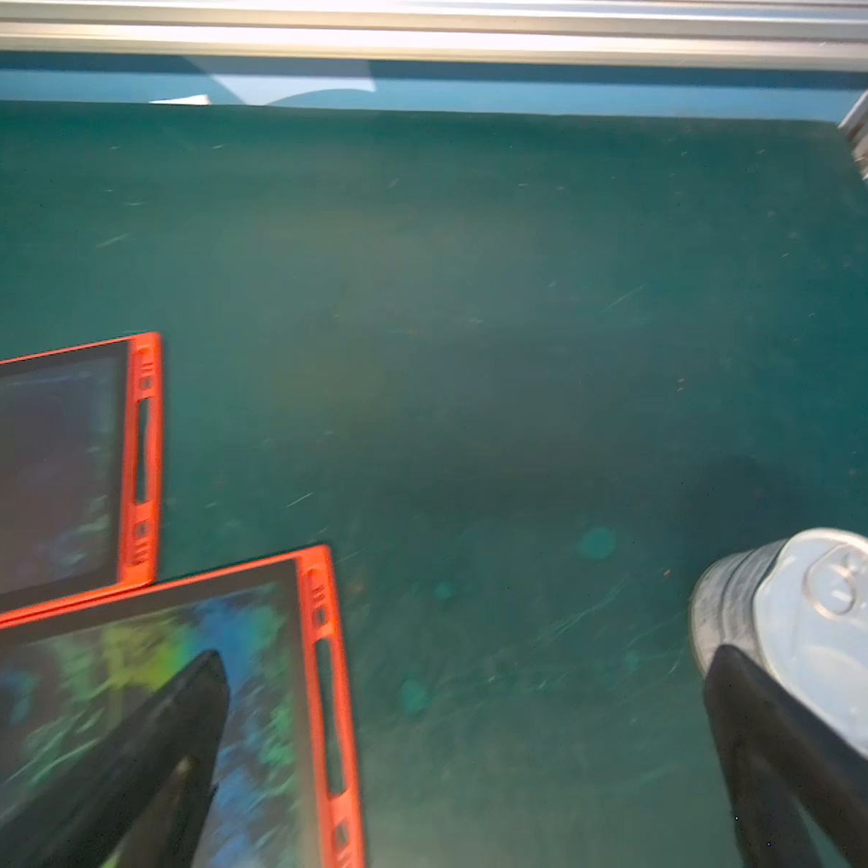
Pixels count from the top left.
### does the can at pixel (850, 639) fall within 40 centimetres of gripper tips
yes

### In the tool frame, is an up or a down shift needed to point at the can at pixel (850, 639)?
down

